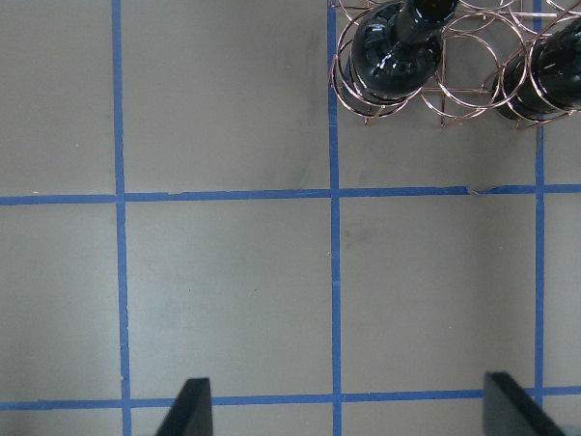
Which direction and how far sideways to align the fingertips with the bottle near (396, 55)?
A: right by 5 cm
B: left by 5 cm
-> A: right by 5 cm
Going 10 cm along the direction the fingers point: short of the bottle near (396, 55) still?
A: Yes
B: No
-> A: Yes
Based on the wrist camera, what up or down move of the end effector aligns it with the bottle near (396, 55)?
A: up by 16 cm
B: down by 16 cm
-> A: up by 16 cm
